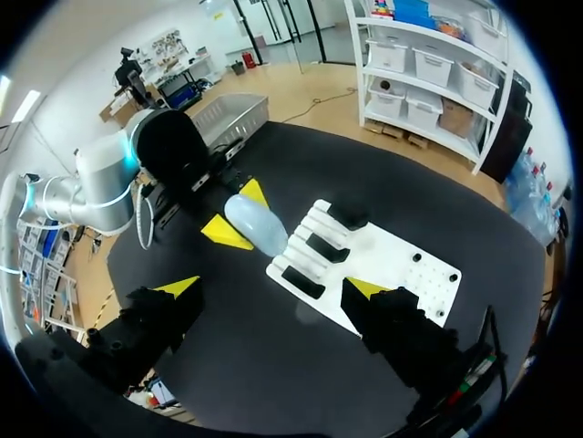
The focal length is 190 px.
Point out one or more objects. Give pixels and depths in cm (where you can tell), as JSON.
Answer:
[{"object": "grey box", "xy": [229, 119]}, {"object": "case", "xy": [255, 226], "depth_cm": 12.6}]

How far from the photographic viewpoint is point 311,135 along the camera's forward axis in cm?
44.2

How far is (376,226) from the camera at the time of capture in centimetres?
28.2

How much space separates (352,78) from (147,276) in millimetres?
2921

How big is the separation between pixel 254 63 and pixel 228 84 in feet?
2.900

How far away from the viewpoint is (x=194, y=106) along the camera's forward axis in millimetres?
2890

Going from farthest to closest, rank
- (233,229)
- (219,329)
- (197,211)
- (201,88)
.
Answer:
(201,88) → (219,329) → (197,211) → (233,229)

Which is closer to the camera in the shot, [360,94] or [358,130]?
[360,94]

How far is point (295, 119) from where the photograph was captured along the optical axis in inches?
70.39

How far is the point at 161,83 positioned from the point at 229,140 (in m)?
3.523

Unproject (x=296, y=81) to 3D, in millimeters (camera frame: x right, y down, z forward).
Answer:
(242, -1897, 2320)

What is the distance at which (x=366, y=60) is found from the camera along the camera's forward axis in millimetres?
1137

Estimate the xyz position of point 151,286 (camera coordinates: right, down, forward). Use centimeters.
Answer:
(-28.8, 16.5, 34.1)

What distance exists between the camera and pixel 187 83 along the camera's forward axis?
2.824 metres

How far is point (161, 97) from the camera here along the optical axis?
2.334 m

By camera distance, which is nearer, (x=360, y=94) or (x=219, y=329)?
(x=219, y=329)

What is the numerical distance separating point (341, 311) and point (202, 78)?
4441 mm

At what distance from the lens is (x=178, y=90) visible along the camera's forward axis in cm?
269.7
